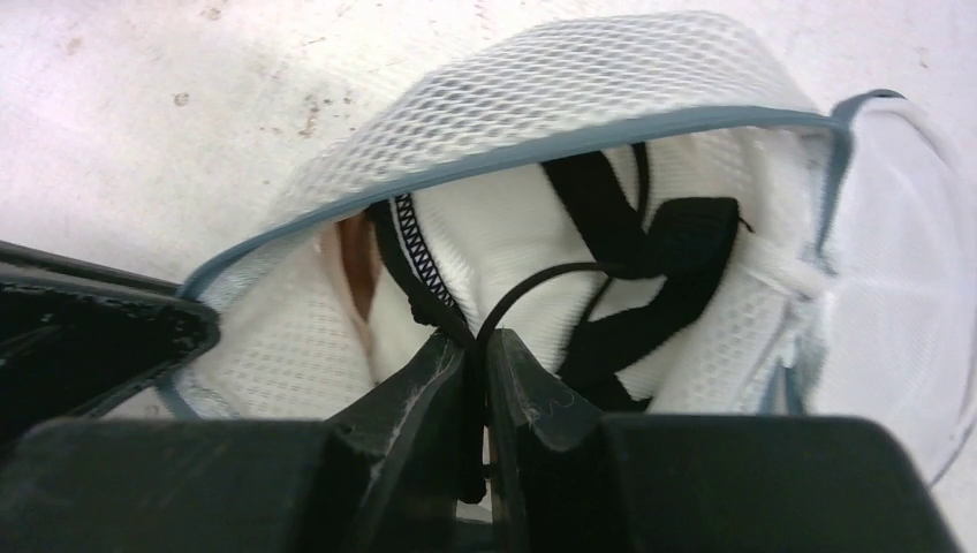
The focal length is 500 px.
Q1. Is the laundry bag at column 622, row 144 sitting left or right of the fingertips? Tell me briefly.
A1. Easy: right.

Q2. How far does the TCP still need to travel forward to reach the level of the laundry bag (cm)? Tell me briefly.
A2. Approximately 1.3 cm.

